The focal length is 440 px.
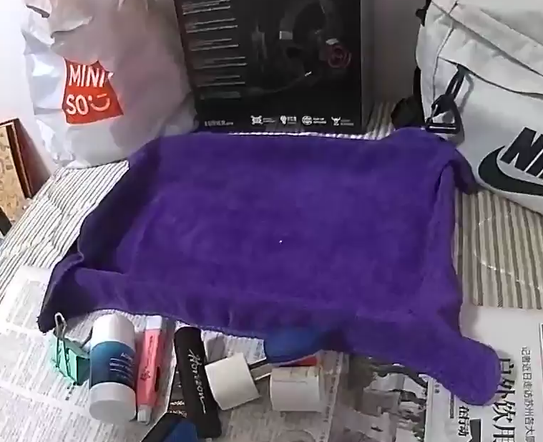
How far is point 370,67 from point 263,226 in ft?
0.82

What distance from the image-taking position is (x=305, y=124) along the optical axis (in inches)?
20.23

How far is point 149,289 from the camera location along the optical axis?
329 millimetres

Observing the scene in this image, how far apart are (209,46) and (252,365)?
14.14 inches

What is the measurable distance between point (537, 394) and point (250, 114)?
0.43 m

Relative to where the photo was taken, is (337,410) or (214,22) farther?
(214,22)

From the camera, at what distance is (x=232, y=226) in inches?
16.07

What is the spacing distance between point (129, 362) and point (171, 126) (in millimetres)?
337

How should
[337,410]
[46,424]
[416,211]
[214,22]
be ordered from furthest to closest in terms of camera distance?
[214,22], [416,211], [46,424], [337,410]

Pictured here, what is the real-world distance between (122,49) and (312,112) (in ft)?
0.76

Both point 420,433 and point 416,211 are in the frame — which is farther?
point 416,211

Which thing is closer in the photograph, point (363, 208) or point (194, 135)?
point (363, 208)

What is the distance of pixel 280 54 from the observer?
0.46 metres

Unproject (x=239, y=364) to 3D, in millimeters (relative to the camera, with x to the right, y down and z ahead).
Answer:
(-23, 91, 274)

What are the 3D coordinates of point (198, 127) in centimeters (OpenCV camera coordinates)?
(-9.9, -12.2, 56.8)

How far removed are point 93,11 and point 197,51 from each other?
5.36 inches

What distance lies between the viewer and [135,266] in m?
0.40

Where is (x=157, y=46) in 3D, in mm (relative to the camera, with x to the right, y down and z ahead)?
(-142, -203, 478)

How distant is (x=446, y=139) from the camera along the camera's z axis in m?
0.39

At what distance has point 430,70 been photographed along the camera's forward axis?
1.221ft

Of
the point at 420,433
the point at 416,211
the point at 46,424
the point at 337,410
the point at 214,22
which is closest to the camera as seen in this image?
the point at 420,433

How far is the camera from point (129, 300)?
1.139 feet

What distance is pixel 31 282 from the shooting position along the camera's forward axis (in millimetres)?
415
